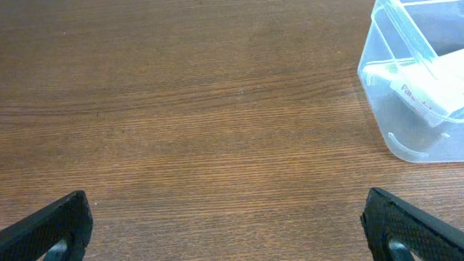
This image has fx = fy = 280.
**Tell me how the hand must move, in its own frame, to be at the container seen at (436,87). In centimetres, please. Roughly is fine.**
Right by 12 cm; up by 1 cm; forward by 8 cm.

